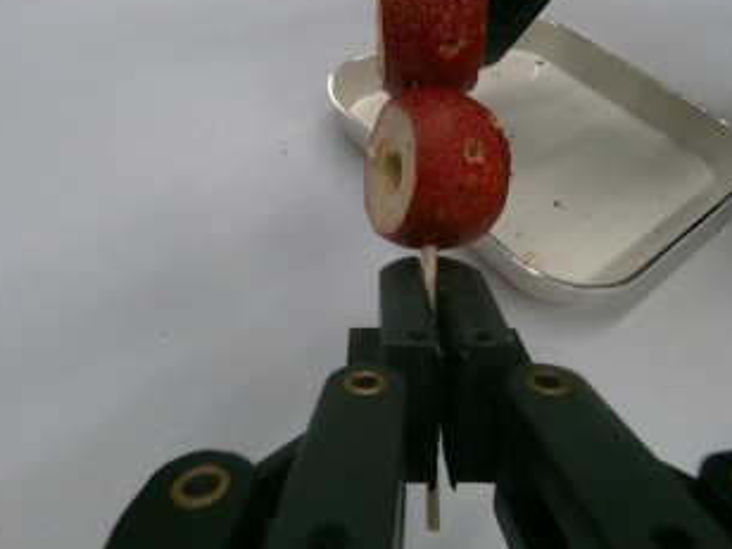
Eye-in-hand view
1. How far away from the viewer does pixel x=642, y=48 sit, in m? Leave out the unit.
0.311
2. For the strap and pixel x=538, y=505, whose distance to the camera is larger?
No strap in this image
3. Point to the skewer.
x=428, y=276
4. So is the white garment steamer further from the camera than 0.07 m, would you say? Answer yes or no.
Not in the image
